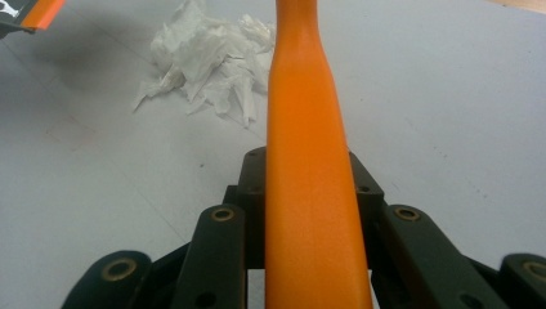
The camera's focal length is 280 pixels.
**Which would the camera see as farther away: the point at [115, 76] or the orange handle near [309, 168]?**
It's the point at [115, 76].

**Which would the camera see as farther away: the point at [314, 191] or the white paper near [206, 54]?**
It's the white paper near [206, 54].

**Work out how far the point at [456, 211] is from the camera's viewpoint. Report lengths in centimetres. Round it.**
That's 17 centimetres.

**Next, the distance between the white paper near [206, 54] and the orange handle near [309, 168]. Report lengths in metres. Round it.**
About 0.20 metres apart.

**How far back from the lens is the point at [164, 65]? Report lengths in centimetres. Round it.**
26 centimetres from the camera.

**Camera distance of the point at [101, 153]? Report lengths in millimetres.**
Its depth is about 227 millimetres.

